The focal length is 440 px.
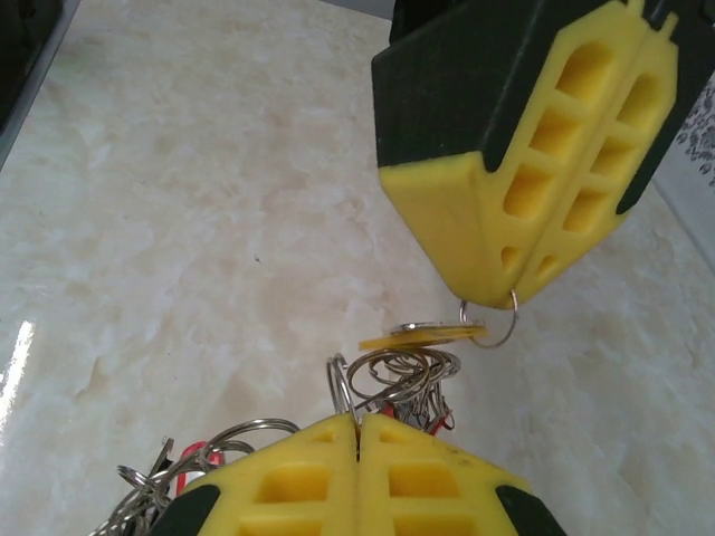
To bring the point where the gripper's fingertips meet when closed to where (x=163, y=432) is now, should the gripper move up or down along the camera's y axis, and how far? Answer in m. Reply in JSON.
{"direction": "down", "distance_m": 0.054}

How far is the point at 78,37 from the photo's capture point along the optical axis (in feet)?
1.304

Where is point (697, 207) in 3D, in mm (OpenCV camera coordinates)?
(450, -87, 575)

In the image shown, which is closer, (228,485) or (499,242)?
(228,485)

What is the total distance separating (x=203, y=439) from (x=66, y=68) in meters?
0.338

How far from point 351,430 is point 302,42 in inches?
20.81

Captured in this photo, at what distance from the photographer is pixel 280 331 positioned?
29.9cm

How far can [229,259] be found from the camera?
318mm

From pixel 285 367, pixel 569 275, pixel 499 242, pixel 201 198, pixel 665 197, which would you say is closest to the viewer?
pixel 499 242

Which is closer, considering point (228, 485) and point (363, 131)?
point (228, 485)

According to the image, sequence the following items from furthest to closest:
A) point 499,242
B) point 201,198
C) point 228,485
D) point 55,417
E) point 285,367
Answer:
point 201,198
point 285,367
point 55,417
point 499,242
point 228,485

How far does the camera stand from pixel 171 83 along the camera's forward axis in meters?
0.403

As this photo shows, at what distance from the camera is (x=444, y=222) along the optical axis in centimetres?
9.4

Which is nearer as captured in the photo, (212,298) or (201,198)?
(212,298)

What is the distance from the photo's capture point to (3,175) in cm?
29.7

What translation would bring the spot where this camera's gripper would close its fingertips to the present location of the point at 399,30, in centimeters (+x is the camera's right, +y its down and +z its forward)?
(1.0, -10.0, 2.3)

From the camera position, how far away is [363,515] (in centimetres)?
5.8

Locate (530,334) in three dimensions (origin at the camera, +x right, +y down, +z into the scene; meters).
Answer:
(0.145, 0.052, 0.369)

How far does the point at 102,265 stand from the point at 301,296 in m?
0.132

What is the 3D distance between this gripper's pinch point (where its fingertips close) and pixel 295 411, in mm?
190

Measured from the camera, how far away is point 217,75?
0.431 meters

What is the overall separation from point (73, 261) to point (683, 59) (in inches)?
12.44

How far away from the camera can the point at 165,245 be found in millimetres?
308

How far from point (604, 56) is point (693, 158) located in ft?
2.175

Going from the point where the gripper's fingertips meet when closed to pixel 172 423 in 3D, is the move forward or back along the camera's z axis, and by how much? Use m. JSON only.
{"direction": "forward", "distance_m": 0.153}

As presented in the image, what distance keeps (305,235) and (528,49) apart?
0.951 ft

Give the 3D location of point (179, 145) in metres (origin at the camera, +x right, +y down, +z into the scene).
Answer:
(-0.148, -0.106, 0.363)
